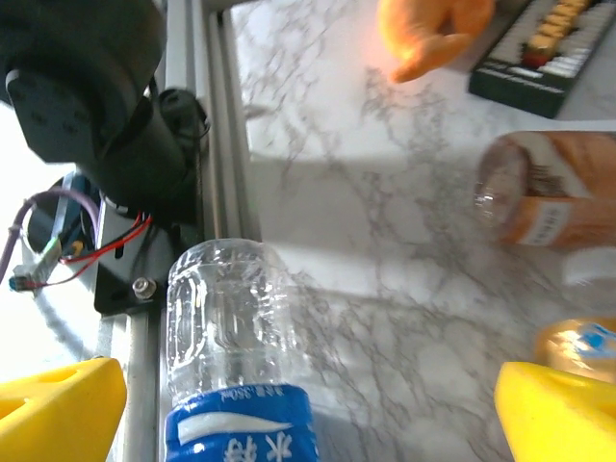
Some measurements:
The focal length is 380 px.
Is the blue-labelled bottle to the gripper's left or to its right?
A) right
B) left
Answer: B
